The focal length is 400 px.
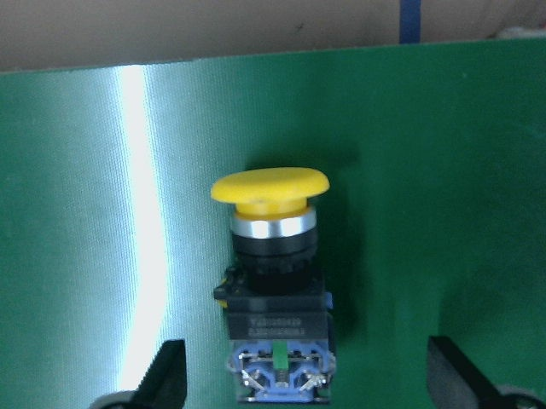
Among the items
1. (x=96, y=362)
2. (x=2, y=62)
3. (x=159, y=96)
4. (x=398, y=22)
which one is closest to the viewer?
(x=159, y=96)

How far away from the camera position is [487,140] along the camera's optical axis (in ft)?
0.451

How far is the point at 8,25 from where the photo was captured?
22.1 centimetres

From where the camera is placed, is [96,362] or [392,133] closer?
[392,133]

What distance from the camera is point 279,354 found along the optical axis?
13.2cm

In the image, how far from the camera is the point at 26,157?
15.9 centimetres

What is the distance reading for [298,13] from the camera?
0.665 ft

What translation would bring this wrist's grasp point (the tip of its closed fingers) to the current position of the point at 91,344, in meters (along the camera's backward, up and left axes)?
(-0.010, -0.003, 0.091)

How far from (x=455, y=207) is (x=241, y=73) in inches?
3.58

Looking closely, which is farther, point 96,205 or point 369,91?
point 96,205

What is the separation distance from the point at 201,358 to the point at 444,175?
0.392 ft

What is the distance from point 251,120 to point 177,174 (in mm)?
35

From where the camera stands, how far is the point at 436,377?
137 millimetres

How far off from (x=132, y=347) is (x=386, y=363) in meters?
0.105

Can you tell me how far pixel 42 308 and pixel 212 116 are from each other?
11.2cm

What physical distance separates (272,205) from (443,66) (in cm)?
7.5

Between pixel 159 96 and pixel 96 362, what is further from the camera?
pixel 96 362

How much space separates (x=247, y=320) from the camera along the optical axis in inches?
5.11

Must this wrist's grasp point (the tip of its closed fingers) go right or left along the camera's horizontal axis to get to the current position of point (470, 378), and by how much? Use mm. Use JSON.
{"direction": "right", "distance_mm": 45}

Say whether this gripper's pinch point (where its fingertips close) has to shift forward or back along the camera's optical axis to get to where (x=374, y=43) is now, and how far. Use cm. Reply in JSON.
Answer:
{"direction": "forward", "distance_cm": 4.1}

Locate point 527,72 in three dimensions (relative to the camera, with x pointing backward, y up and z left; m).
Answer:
(-0.132, 0.044, -0.085)

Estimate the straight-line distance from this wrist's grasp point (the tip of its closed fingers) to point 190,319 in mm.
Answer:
47

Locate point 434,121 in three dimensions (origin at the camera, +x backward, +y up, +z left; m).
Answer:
(-0.138, 0.029, -0.056)

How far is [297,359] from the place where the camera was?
0.435 feet

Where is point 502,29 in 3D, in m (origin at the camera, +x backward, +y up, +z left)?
(-0.193, 0.086, -0.111)

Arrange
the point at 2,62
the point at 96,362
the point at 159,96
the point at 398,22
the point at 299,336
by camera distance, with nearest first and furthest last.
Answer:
the point at 299,336 → the point at 159,96 → the point at 96,362 → the point at 398,22 → the point at 2,62

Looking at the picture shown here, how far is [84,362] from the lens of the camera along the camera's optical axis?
0.172 m
